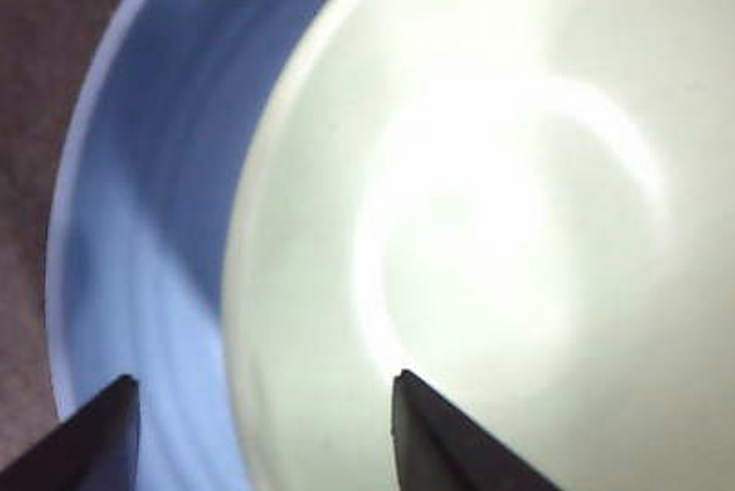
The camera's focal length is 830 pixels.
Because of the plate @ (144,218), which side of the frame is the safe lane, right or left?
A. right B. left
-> A
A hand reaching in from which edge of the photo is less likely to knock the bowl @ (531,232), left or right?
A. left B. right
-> A
